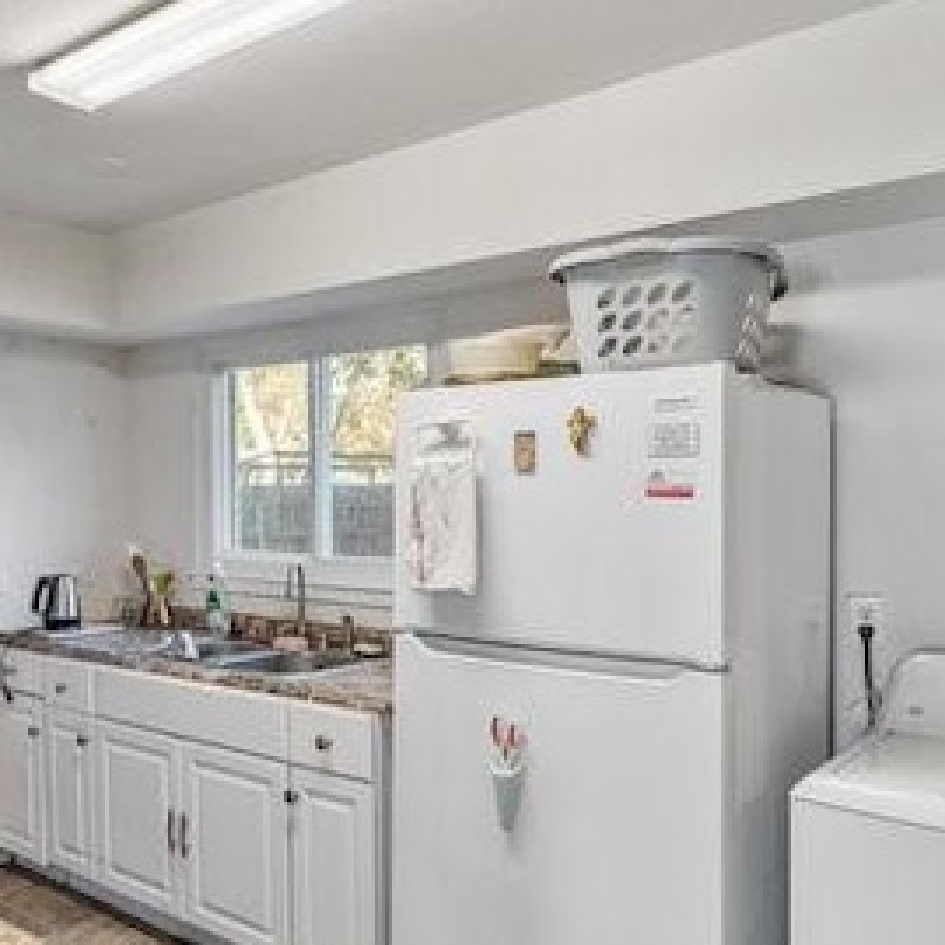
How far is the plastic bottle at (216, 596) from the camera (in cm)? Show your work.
Endpoints: (216, 564), (220, 637)
Real span ≈ 26.9 cm
Span in the image = √((220 − 216)² + (637 − 564)²) = 73 px
Focal length ≈ 1040 px
Depth = focal length × real span / span in the image = 1040 × 26.9 / 73 = 383.2 cm
